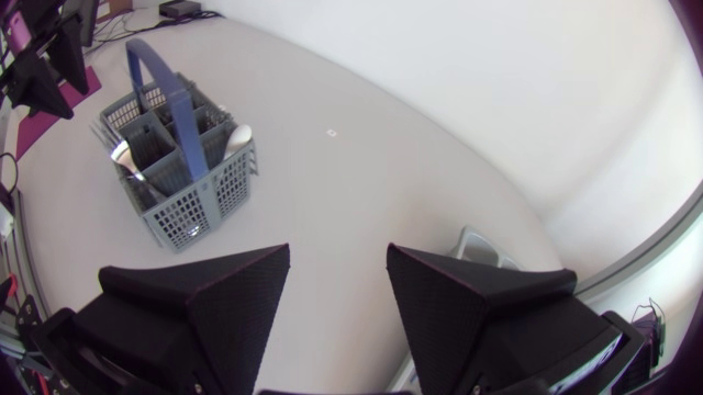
the surface at <487, 228> range from camera	45.1 cm
estimated 3D distance, the surface at <326, 357> to the surface at <336, 19>	76.0 cm
farther item, the surface at <433, 365> vs the surface at <413, 104>	the surface at <413, 104>
